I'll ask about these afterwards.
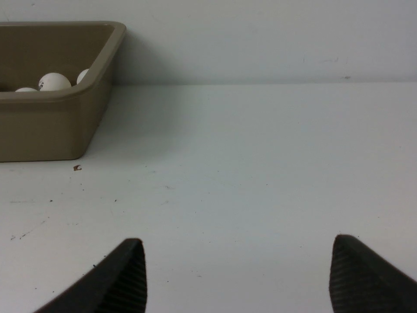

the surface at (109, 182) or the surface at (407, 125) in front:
surface at (109, 182)
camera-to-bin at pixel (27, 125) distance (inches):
15.3
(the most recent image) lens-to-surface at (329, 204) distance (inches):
14.3
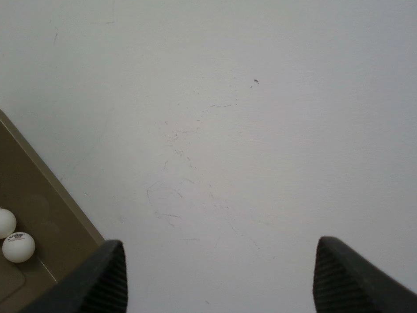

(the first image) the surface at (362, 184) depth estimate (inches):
15.3
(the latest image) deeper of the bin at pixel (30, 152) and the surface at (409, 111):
bin at pixel (30, 152)
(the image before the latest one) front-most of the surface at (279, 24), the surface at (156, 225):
surface at (156, 225)
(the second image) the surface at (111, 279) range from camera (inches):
4.0
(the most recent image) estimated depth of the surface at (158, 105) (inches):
18.9
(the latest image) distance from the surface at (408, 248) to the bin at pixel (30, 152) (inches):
18.9
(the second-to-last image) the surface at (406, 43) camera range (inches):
21.9
